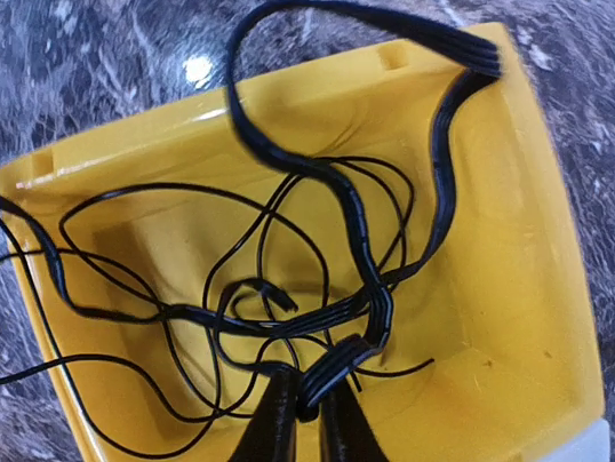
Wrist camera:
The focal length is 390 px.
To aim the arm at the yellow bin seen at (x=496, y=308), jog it 2.5 inches to the right and 0.1 inches up.
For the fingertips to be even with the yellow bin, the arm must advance 1.0 inches.
